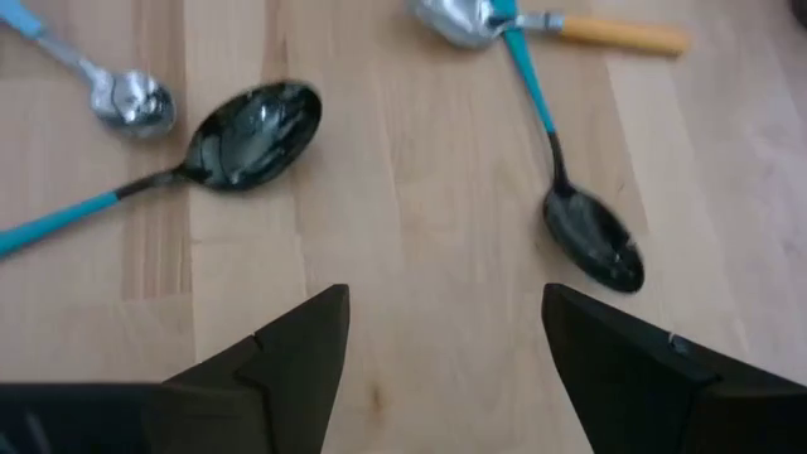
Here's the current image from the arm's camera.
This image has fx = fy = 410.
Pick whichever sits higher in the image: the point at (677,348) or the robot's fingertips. The robot's fingertips.
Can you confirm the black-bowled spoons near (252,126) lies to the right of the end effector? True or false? False
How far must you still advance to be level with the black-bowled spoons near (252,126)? Approx. 78 millimeters.
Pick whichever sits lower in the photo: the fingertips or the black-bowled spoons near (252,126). The fingertips.
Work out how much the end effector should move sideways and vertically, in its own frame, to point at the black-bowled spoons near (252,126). 75 millimeters to the left, then 36 millimeters up.
